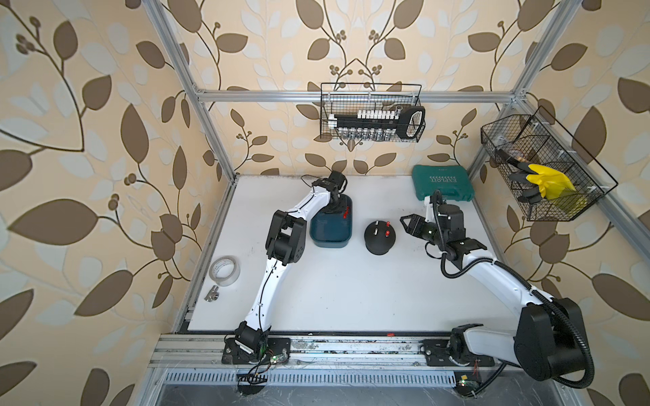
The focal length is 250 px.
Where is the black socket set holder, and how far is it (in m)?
(409, 121), 0.853 m
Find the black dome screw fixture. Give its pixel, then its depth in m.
(374, 248), 0.940 m
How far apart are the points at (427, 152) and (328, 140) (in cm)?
46.1
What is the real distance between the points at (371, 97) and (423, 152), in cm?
39.6
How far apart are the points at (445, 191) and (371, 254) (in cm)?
46.7
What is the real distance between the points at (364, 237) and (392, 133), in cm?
39.7
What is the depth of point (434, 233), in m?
0.727
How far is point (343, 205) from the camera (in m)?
0.986
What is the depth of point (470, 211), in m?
1.106
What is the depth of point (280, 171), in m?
1.246
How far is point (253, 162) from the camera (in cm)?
120.4
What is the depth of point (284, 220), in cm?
69.0
